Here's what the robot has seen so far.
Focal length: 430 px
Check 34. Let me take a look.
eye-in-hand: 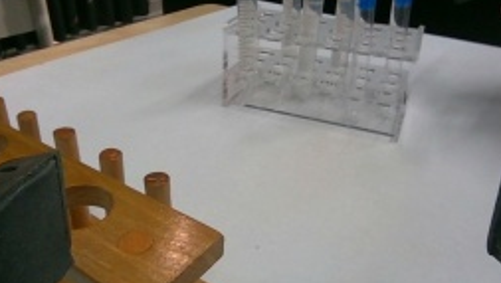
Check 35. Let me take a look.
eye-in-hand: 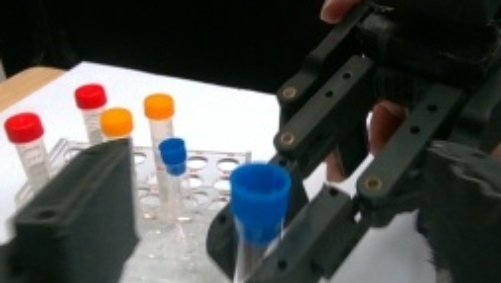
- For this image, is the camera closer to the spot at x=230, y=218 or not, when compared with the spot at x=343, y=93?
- yes
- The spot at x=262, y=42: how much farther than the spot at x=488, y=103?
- around 103.3 centimetres
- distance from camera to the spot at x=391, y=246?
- around 35.8 centimetres
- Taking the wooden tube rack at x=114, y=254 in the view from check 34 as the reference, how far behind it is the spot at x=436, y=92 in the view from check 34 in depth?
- around 32.3 centimetres
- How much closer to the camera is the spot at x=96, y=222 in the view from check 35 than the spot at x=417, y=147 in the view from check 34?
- 26.6 centimetres
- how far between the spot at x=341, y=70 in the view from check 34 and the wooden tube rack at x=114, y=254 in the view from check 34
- around 26.6 centimetres
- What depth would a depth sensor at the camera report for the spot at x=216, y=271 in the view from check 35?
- around 30.6 centimetres
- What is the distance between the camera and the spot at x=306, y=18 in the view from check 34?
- around 36.6 centimetres
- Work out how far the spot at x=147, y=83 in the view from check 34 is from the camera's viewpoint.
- around 42.4 centimetres
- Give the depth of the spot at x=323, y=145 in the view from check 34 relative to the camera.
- around 33.9 centimetres
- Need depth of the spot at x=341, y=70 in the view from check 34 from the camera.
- around 34.2 centimetres
